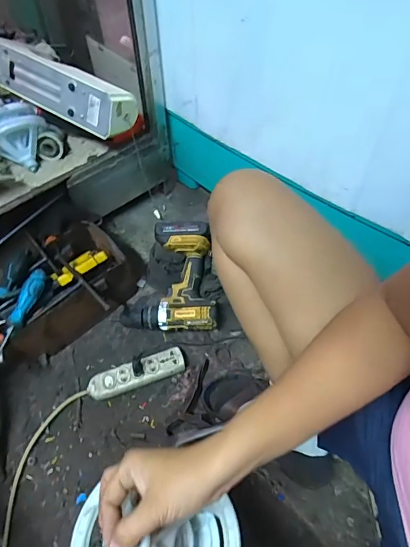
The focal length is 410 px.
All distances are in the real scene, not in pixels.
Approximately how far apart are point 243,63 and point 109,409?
0.659 meters

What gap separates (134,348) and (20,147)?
18.88 inches

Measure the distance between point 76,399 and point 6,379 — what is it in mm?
129

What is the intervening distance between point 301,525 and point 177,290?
45.4 cm

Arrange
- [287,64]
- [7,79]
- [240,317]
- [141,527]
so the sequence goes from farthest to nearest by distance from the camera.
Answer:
[7,79], [287,64], [240,317], [141,527]

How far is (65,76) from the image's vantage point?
28.94 inches

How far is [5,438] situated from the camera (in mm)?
694

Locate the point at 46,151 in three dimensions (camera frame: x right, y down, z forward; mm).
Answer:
(-342, -264, 877)

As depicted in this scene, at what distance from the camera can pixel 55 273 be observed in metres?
0.846

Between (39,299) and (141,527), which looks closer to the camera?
(141,527)

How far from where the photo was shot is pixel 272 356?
55.6 centimetres

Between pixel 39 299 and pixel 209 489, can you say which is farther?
pixel 39 299

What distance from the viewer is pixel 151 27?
724 millimetres

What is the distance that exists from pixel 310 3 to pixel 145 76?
1.177 feet

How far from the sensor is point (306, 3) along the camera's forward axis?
0.567 m

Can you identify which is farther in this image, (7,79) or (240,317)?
(7,79)

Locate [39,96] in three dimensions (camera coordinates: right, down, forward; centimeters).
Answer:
(-32.5, -34.7, 79.8)

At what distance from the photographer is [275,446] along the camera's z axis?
1.141 feet

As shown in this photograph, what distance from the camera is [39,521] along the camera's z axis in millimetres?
634

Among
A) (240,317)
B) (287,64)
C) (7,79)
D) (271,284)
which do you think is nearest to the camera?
(271,284)

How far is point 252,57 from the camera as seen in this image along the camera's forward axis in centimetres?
68.9

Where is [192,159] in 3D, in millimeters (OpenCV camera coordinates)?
(-30, -278, 992)

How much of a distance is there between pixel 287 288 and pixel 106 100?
465 mm
